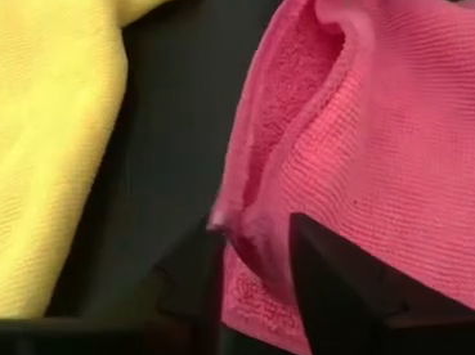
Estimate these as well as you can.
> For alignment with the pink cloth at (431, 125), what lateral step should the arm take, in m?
right: 0.069
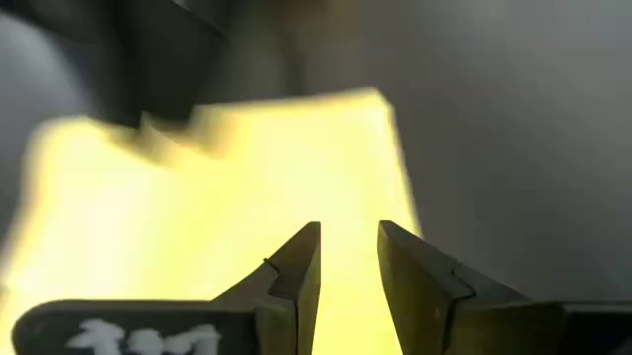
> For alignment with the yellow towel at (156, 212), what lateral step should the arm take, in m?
left: 0.102
